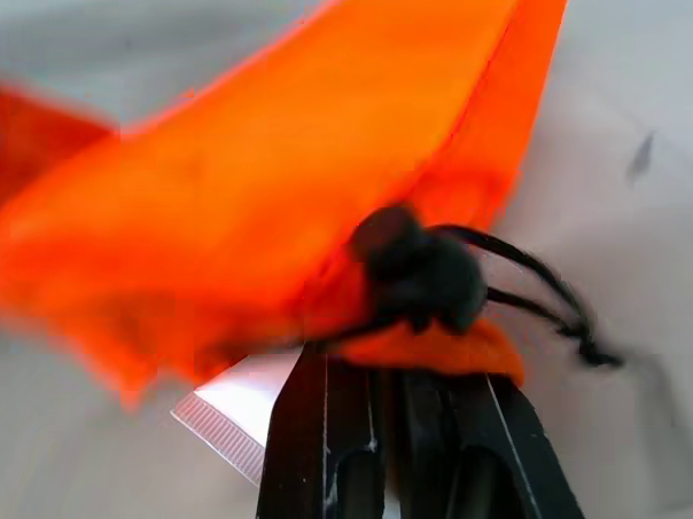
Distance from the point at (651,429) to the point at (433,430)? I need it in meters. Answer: about 0.094 meters
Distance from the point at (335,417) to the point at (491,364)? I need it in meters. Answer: about 0.024 meters
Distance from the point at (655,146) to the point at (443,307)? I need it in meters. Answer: about 0.175 meters
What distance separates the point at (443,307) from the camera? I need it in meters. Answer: about 0.067 meters
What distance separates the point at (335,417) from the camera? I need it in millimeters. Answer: about 61 millimeters
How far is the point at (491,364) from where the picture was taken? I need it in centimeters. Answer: about 6.7 centimeters
